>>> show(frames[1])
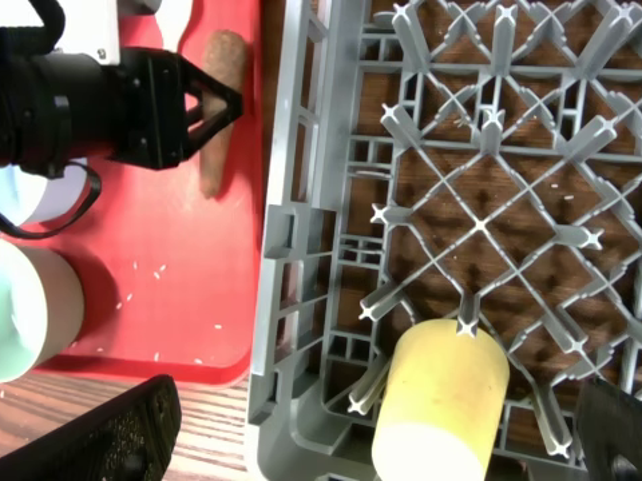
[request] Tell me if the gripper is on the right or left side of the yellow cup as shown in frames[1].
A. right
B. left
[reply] B.
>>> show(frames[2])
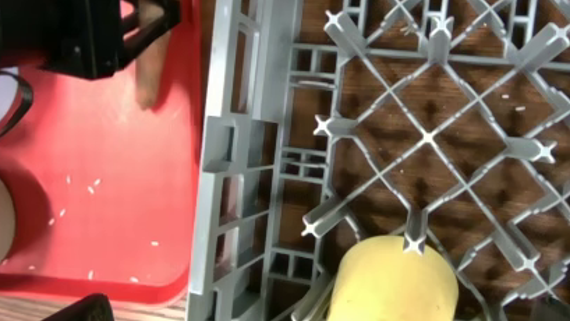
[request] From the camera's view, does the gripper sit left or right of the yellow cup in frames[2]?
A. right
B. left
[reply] B.
